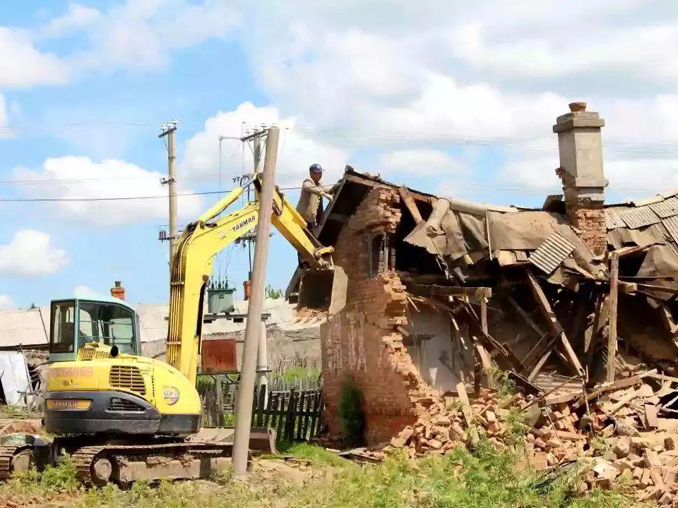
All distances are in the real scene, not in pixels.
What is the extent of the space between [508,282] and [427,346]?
1753mm

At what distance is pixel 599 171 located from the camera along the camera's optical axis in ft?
55.5

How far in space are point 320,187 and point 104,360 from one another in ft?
18.2

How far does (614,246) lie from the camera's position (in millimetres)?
16847

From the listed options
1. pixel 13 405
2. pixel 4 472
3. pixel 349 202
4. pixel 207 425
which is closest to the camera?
pixel 4 472

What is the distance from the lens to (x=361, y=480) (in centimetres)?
1182

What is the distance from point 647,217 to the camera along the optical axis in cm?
1722

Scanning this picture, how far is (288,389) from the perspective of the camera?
23820 millimetres

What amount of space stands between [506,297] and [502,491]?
5821 millimetres

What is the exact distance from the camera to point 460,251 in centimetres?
1571

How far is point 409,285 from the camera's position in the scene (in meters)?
16.1

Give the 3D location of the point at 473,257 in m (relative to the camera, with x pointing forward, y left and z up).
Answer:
(15.87, -2.22, -0.06)

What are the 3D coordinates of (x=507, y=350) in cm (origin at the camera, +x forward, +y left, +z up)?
(1591, -279, -159)

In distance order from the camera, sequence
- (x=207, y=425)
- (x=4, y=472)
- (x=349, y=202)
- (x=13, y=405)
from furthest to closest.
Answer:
(x=13, y=405) → (x=207, y=425) → (x=349, y=202) → (x=4, y=472)

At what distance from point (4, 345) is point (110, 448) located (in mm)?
26973

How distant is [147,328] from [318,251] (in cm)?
2741

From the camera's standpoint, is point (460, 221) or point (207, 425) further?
point (207, 425)

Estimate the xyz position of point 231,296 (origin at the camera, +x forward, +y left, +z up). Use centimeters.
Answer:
(3549, 397, -157)

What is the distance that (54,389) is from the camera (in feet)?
43.9

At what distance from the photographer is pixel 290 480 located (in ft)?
43.0

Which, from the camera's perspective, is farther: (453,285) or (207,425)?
(207,425)

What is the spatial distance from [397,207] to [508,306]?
8.55 ft

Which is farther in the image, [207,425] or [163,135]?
[163,135]
